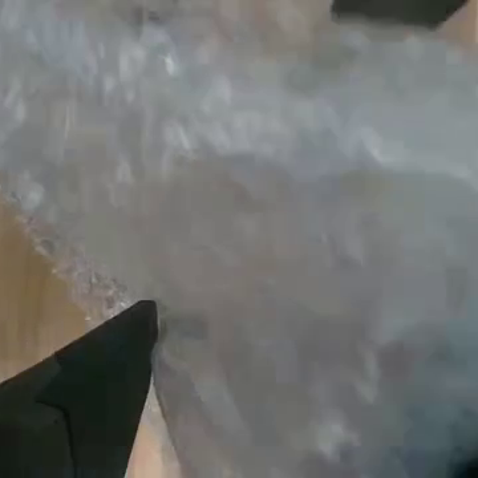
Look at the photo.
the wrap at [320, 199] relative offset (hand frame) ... Right 26 millimetres, up 18 millimetres, forward 45 millimetres.
